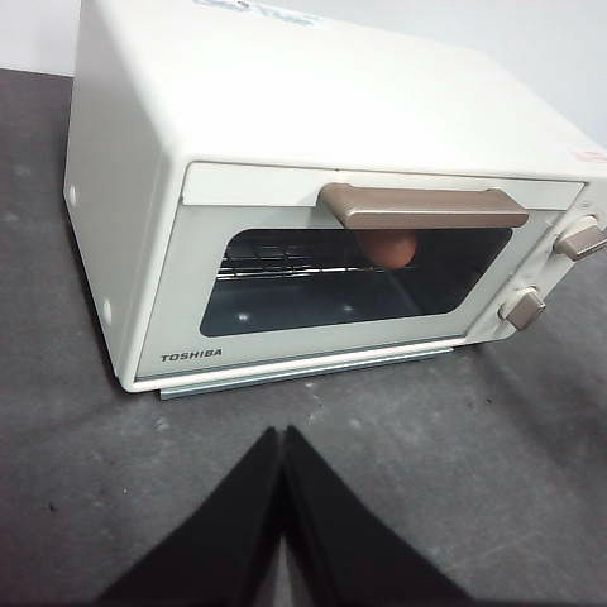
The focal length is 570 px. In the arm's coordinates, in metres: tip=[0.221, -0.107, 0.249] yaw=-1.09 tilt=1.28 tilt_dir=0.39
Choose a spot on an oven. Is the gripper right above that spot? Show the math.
Oven: pixel (311, 115)
Where the gripper would land: below the picture
Gap right in the picture ≈ 0.018 m
Gap up in the picture ≈ 0.234 m
Picture right, in the arm's axes = (cos(yaw), sin(yaw)) = (cos(-1.09), sin(-1.09)) = (0.462, -0.887)
Picture up, in the arm's axes = (-sin(yaw), cos(yaw)) = (0.887, 0.462)
Move = gap right × picture right + gap up × picture up = 0.018 × (0.462, -0.887) + 0.234 × (0.887, 0.462) = (0.216, 0.092) m
New position = tip + move = (0.221, -0.107) + (0.216, 0.092) = (0.437, -0.015) m
Length of the move = √(0.216² + 0.092²) = 0.235 m
Lined up (within 0.02 m)? 0.235 ≥ 0.02, so no
